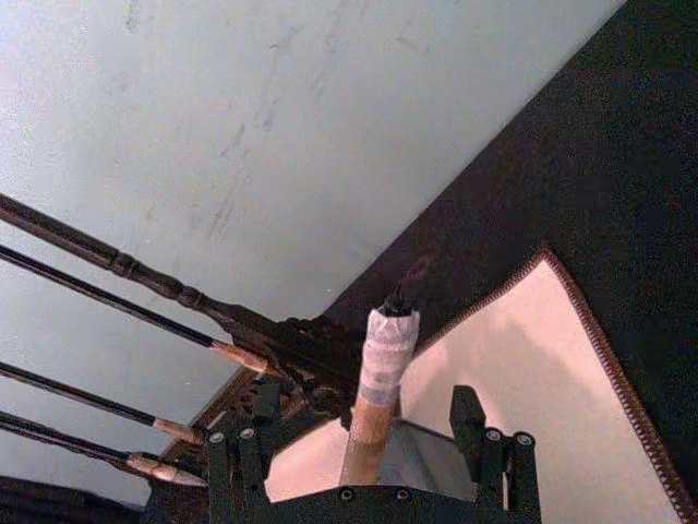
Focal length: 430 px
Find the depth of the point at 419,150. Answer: That's 14.9 inches.
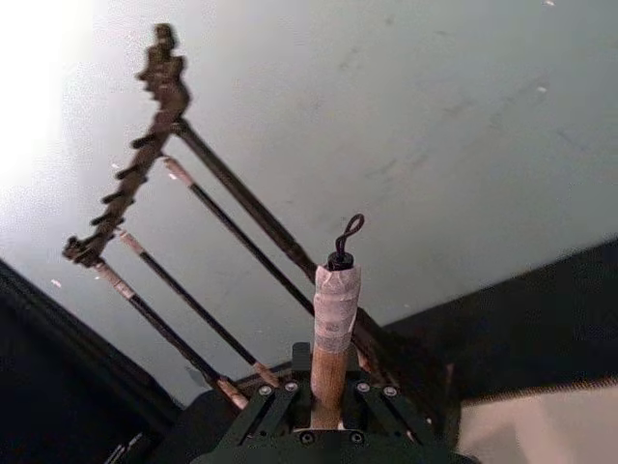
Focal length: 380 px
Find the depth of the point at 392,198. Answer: That's 16.7 inches.
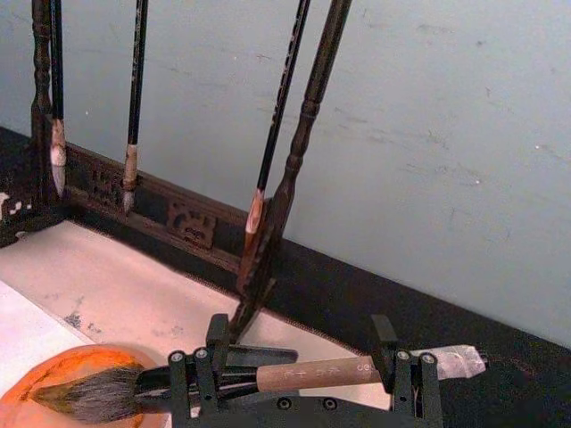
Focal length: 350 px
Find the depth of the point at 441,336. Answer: That's 14.8 inches.
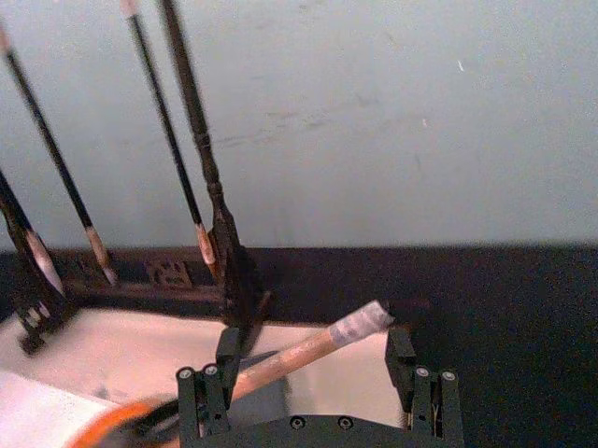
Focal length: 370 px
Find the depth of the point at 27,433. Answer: That's 12.2 inches.
